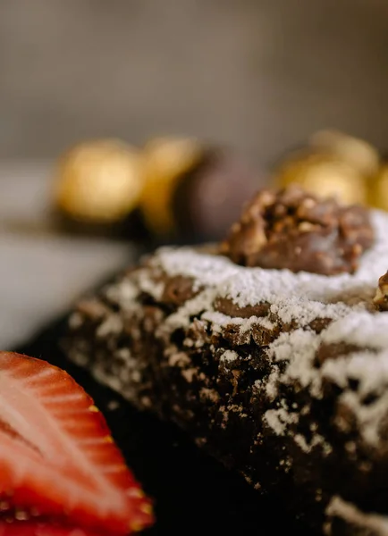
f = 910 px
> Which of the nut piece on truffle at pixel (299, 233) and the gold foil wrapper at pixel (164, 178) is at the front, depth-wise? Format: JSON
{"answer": "nut piece on truffle"}
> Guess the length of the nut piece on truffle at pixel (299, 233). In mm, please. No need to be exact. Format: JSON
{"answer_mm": 28}
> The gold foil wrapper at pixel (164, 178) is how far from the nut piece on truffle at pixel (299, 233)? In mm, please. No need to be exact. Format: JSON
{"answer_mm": 87}
